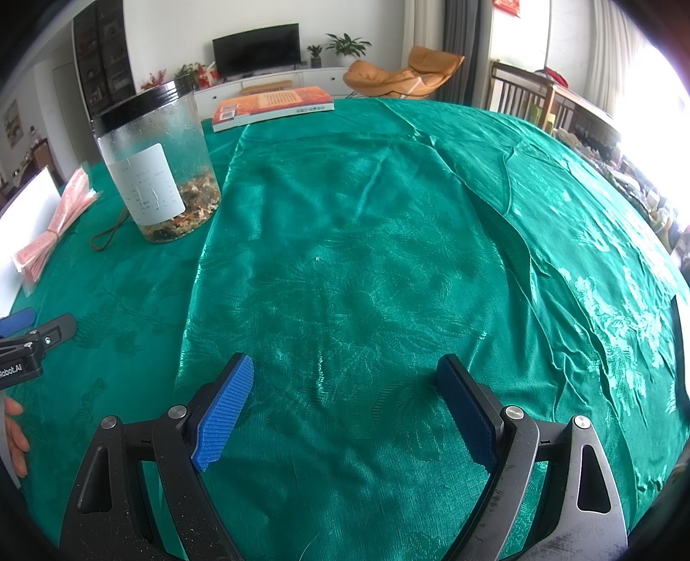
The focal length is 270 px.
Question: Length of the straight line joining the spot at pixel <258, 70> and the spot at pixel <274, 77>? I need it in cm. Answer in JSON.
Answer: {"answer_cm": 23.6}

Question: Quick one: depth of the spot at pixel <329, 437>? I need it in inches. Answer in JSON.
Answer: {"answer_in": 3.8}

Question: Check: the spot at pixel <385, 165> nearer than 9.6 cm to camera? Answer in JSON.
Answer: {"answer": false}

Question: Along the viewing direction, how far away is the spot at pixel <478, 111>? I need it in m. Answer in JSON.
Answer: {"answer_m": 0.440}

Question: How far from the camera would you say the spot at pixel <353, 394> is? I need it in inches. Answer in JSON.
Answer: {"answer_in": 4.3}

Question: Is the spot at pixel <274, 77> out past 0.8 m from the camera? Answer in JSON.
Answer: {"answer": true}

